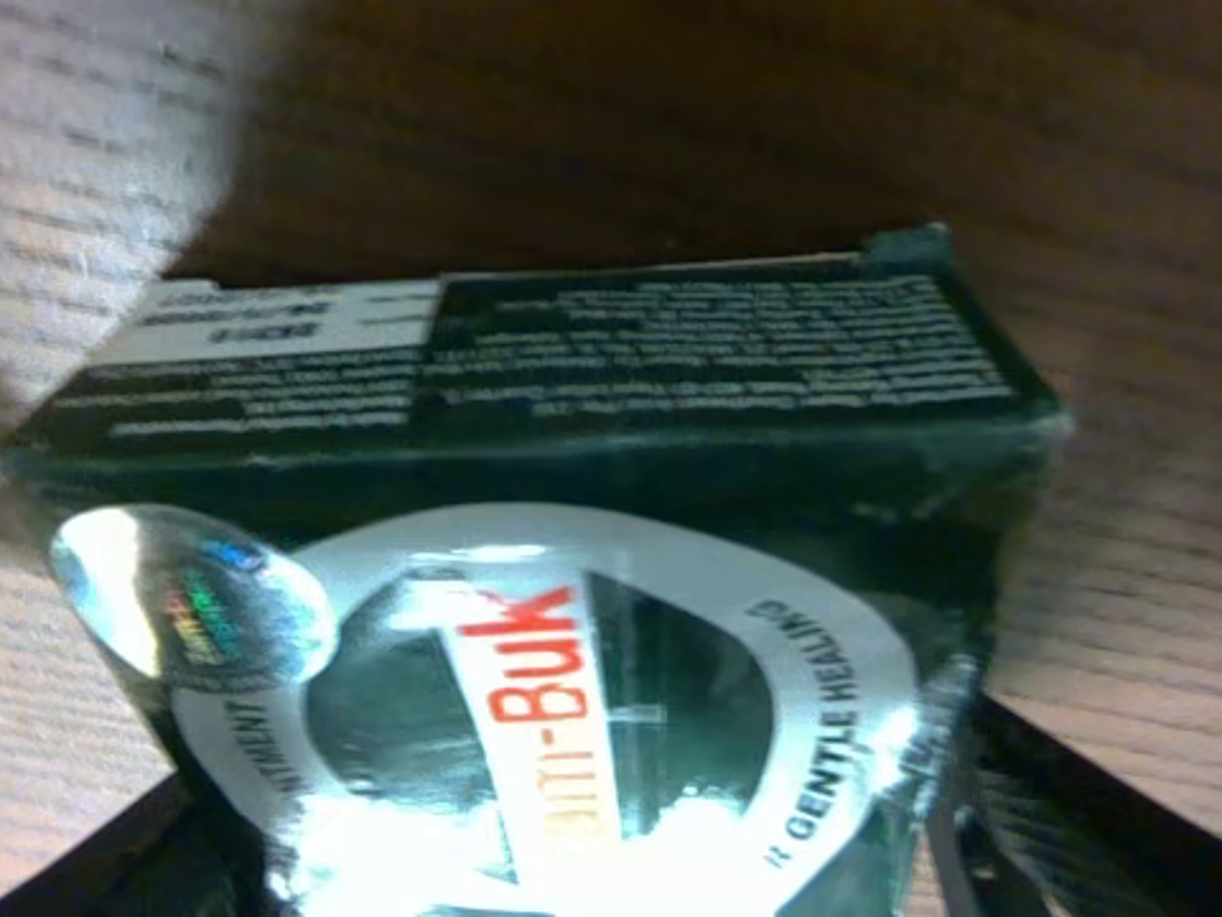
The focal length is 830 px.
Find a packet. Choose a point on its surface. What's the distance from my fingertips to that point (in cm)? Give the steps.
Where the fingertips would meet: at (576, 758), depth ≈ 9.5 cm
Packet: at (530, 546), depth ≈ 4.9 cm
Forward = object depth - fingertip depth = 4.9 - 9.5 = -4.6 cm
Right of the fingertips ≈ -0.3 cm
Down from the fingertips ≈ -2.9 cm
Distance = √(forward² + right² + down²) = √((-4.6)² + (-0.3)² + (-2.9)²) = 5.4 cm
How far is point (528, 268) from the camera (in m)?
0.065
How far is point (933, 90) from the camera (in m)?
0.056
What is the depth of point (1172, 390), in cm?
7.0
